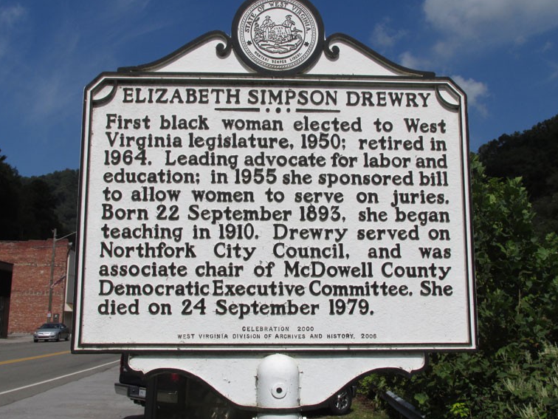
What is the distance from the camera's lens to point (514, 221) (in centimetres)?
581

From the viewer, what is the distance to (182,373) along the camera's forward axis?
3676 millimetres

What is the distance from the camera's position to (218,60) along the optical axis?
4045mm

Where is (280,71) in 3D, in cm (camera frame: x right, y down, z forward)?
(1, -99, 398)

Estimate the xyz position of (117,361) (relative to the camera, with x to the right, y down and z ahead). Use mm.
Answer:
(-6883, 6487, 23713)

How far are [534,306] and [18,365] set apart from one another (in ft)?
61.0

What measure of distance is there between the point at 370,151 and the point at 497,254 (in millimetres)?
2737

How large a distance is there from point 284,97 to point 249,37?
52 centimetres

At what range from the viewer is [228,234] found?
12.2 feet

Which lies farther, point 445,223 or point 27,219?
point 27,219

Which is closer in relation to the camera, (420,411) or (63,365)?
(420,411)

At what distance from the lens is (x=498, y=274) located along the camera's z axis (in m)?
5.76

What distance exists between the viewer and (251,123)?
3.91m

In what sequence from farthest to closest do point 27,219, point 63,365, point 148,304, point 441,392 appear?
point 27,219 → point 63,365 → point 441,392 → point 148,304

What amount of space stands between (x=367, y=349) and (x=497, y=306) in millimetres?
2201

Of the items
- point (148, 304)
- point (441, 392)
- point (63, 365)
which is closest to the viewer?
point (148, 304)

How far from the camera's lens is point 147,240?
3.71 metres

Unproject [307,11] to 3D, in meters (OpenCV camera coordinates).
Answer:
(0.21, -1.45, 4.06)

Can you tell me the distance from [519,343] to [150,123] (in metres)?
3.98

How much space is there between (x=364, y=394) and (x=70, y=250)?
50.2 m

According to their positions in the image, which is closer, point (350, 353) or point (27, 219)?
point (350, 353)

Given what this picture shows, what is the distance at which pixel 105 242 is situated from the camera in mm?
3721

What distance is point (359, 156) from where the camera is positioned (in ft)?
12.7
